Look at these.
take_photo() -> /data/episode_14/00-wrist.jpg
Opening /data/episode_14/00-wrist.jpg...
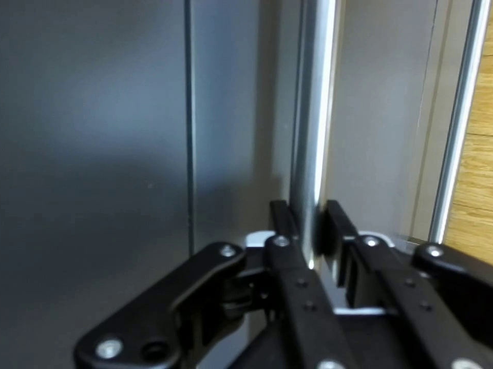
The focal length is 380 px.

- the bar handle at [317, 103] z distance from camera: 13.9 cm.
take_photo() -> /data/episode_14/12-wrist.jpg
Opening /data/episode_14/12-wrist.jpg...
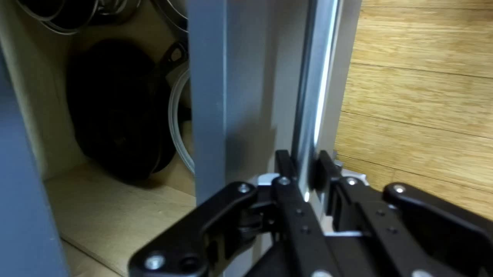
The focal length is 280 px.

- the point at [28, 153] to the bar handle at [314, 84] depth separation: 11.3 cm.
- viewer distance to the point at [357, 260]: 8.4 cm.
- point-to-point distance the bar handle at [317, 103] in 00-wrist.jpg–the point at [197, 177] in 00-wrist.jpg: 5.5 cm.
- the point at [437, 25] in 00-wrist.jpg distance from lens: 36.3 cm.
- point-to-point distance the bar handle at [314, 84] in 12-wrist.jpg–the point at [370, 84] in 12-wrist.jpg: 71.0 cm.
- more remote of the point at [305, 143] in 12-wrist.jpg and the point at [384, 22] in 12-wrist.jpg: The point at [384, 22] in 12-wrist.jpg.
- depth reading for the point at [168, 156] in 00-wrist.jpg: 13.8 cm.
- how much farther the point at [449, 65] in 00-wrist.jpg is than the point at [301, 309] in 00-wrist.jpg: 31.9 cm.
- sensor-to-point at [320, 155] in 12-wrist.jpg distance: 16.0 cm.
